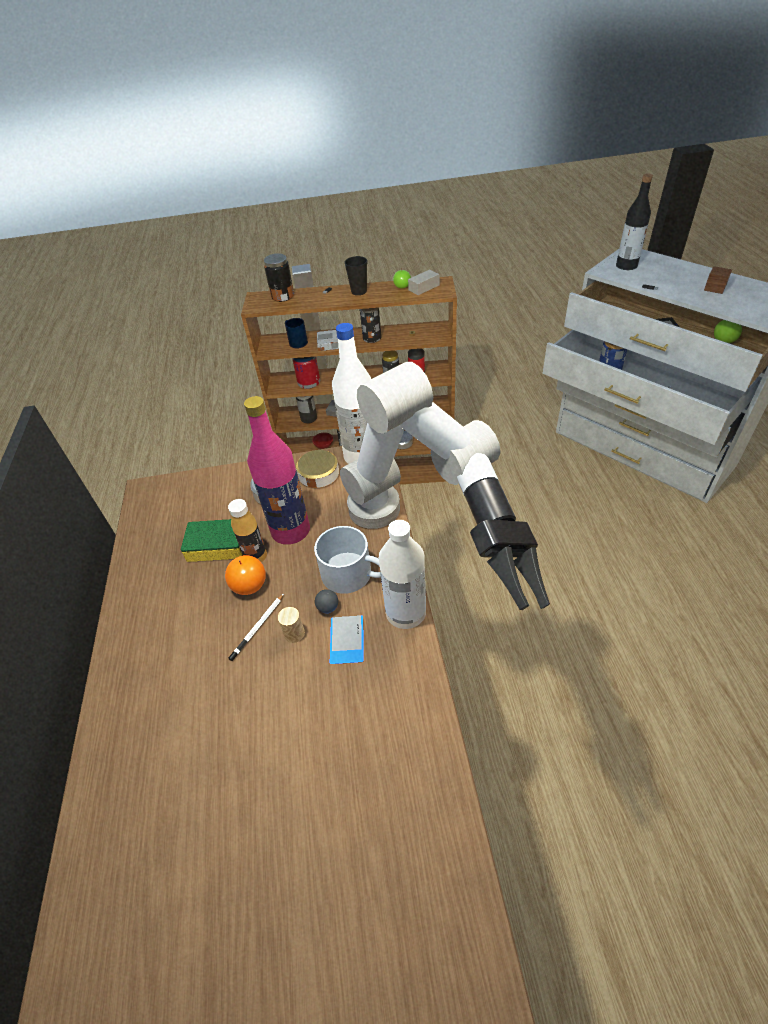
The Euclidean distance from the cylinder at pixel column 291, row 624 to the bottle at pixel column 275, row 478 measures 24 centimeters.
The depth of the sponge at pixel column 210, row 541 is 108 centimeters.
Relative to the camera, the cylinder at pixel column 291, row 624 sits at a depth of 93 centimeters.
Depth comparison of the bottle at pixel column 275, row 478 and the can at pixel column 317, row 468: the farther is the can.
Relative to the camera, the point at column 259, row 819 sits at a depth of 79 centimeters.
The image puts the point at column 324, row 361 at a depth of 265 centimeters.
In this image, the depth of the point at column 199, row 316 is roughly 365 centimeters.
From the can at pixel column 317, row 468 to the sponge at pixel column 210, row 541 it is 26 centimeters.
